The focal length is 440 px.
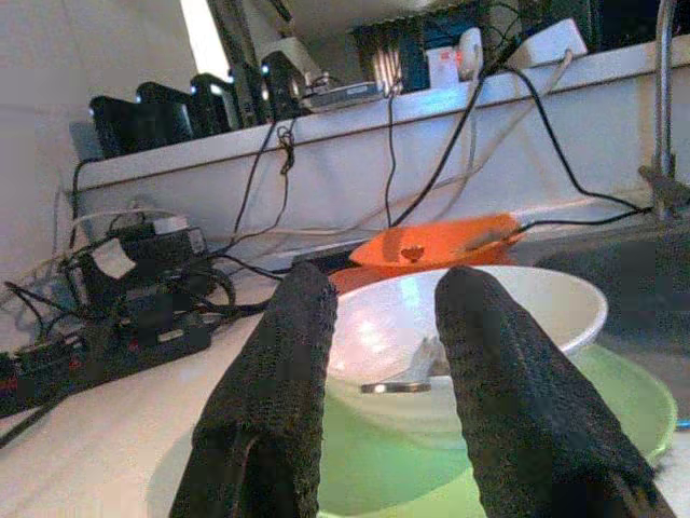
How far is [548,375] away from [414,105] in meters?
0.60

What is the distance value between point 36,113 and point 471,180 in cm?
68.1

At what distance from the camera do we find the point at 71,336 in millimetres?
451

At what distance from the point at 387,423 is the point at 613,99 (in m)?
0.61

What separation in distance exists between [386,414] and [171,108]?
2.259 ft

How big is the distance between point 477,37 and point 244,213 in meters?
0.42

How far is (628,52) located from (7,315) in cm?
89.3

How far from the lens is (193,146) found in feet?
2.18

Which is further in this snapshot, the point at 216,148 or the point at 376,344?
the point at 216,148

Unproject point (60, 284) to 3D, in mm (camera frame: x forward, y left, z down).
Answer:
(641, 429, 35)

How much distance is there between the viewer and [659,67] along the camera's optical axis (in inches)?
21.52

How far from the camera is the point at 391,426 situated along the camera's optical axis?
0.649 ft

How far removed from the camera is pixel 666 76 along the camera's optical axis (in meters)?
0.55

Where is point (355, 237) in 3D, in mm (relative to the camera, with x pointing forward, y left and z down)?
(666, -8, -34)

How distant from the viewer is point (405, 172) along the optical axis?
0.64 meters

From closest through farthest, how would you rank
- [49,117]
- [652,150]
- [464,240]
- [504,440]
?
[504,440], [464,240], [652,150], [49,117]

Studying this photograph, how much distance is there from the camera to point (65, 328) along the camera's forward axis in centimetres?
60.7

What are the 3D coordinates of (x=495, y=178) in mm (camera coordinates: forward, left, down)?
(640, -214, -120)

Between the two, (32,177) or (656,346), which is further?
(32,177)

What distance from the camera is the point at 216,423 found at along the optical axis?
2.40 inches

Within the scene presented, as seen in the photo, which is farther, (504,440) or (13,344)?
(13,344)

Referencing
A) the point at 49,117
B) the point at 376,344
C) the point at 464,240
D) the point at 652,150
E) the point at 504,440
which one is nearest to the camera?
the point at 504,440

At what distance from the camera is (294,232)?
2.213 feet
